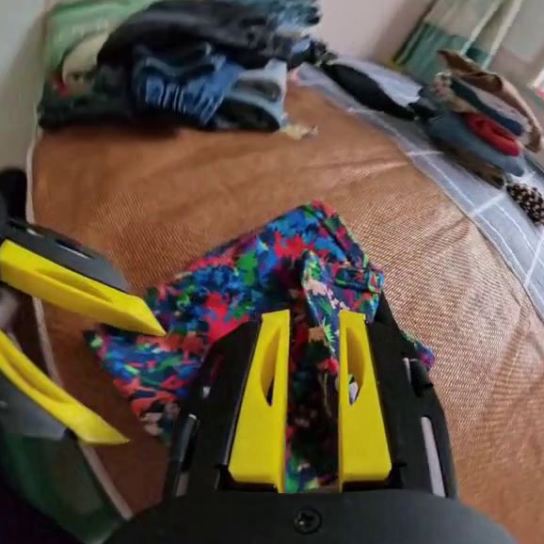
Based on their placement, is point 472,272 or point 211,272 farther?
point 472,272

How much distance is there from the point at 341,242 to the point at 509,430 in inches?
14.12

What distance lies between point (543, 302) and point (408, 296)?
444 millimetres

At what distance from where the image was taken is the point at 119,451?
0.564ft

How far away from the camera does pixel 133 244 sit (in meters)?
0.282

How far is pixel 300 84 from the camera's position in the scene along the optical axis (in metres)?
0.675

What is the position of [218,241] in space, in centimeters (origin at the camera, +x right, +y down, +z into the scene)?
(-6.0, -3.5, 30.3)

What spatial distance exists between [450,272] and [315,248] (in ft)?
0.843

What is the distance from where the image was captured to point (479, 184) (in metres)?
0.607

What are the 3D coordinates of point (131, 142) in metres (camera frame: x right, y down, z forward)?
(-0.229, -0.209, 0.382)

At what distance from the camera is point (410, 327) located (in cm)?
29.3

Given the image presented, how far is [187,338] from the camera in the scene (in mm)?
215

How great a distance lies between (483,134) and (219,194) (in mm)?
715

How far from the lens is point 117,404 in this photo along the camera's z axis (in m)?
0.192

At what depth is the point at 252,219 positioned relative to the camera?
13.10 inches

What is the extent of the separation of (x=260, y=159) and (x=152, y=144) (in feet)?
0.567

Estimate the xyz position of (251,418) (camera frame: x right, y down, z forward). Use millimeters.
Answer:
(-7, 41, 69)

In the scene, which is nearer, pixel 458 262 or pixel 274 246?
pixel 274 246

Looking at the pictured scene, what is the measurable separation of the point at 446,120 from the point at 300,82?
0.420 m

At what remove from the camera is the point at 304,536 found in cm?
3.4
